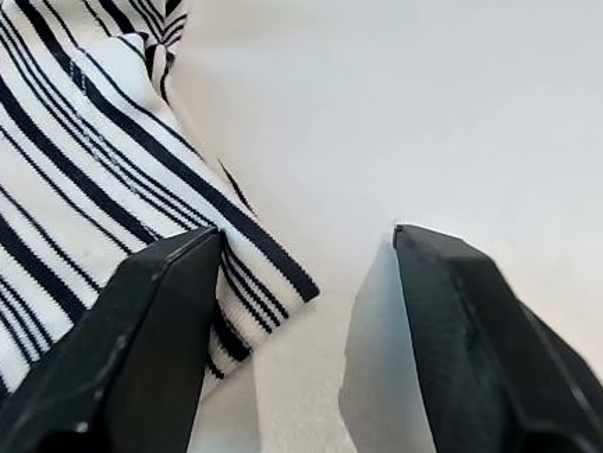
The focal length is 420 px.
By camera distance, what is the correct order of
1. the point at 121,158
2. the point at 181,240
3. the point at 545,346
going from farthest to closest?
the point at 121,158, the point at 181,240, the point at 545,346

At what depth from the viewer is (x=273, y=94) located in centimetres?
12.2

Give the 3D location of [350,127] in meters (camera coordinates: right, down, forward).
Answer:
(0.014, -0.028, 0.117)

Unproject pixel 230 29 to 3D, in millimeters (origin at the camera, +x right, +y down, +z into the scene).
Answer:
(-22, -61, 130)

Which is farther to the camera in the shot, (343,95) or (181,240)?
(343,95)

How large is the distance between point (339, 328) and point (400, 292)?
1.7 centimetres

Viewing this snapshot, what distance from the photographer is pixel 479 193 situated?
0.361 feet

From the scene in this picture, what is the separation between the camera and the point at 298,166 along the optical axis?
113 millimetres

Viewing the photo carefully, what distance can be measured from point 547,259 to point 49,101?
13.6cm

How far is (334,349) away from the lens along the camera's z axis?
9.9 centimetres

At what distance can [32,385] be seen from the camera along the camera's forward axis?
0.189 ft

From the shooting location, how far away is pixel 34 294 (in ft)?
0.328

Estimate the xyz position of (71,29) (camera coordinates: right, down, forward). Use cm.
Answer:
(-6.5, -5.6, 12.0)

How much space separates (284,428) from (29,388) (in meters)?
0.054

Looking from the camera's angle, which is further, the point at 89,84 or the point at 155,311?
the point at 89,84

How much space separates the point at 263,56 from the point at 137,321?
0.092 meters

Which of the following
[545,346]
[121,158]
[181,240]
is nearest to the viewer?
[545,346]

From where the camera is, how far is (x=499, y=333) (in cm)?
6.0

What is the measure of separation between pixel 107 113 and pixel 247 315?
0.065 meters

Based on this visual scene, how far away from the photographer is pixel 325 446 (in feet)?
0.306

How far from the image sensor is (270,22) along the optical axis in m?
0.131

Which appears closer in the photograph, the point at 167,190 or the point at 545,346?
the point at 545,346
